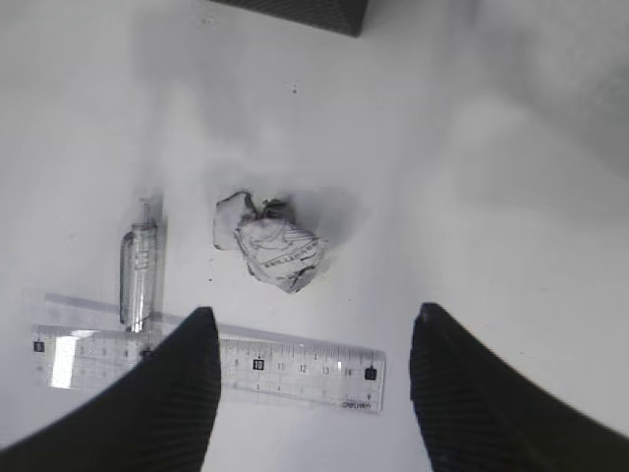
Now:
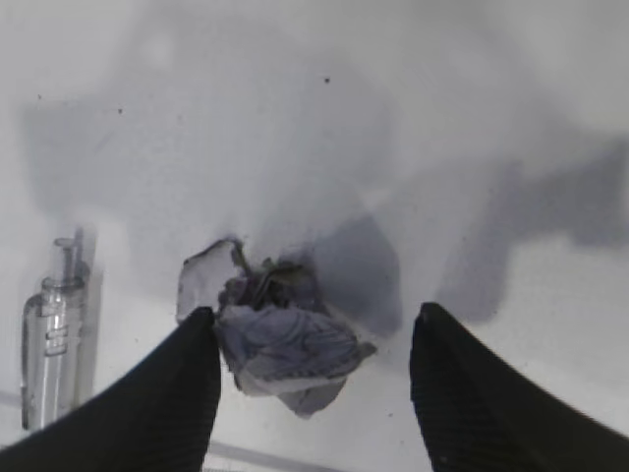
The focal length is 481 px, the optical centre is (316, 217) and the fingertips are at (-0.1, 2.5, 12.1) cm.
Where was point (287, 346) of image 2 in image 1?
[275, 240]
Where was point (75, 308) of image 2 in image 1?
[151, 240]
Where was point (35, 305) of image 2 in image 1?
[128, 239]
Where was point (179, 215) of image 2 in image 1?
[212, 178]
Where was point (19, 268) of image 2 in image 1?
[117, 219]
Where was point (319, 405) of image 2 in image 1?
[300, 286]
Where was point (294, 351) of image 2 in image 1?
[279, 243]
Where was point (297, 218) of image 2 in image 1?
[282, 176]
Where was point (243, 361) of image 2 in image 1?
[251, 254]
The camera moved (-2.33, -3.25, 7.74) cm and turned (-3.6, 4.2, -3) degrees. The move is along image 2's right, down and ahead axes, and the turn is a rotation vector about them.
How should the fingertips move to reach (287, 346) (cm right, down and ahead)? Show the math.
In image 1: (275, 240)
Lens distortion: small
Corrected for the turn = (275, 240) rotated by (3.6, -4.2, 3) degrees = (239, 207)
Shift in y = 207 − 346 = -139 px
Pixels from centre = 207 − 217 = -10 px
Depth = (focal length × move down − pixels from centre × move ahead) / shift = (481 × (-3.25) − (-10) × 7.74) / (-139) = (-1563.25 − (-77.4)) / (-139) = -1485.85 / (-139) = 10.7 cm
Right of the camera = (x − centre x) × depth / focal length = (287 − 316) × 10.7 / 481 = -0.6 cm
Down from the camera = (y − centre y) × depth / focal length = (346 − 217) × 10.7 / 481 = 2.9 cm
From the fingertips = (right, down, depth) − fingertips = (-0.6, 2.9, 10.7) − (-0.1, 2.5, 12.1) = (-0.5, 0.4, -1.4) cm
Between the fingers? yes
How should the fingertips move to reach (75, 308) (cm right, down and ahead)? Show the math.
In image 1: (151, 240)
Lens distortion: small
Corrected for the turn = (151, 240) rotated by (3.6, -4.2, 3) degrees = (110, 200)
Shift in y = 200 − 308 = -108 px
Pixels from centre = 200 − 217 = -17 px
Depth = (focal length × move down − pixels from centre × move ahead) / shift = (481 × (-3.25) − (-17) × 7.74) / (-108) = (-1563.25 − (-131.58)) / (-108) = -1431.67 / (-108) = 13.3 cm
Right of the camera = (x − centre x) × depth / focal length = (75 − 316) × 13.3 / 481 = -6.7 cm
Down from the camera = (y − centre y) × depth / focal length = (308 − 217) × 13.3 / 481 = 2.5 cm
From the fingertips = (right, down, depth) − fingertips = (-6.7, 2.5, 13.3) − (-0.1, 2.5, 12.1) = (-6.6, 0.0, 1.2) cm
Between the fingers? no
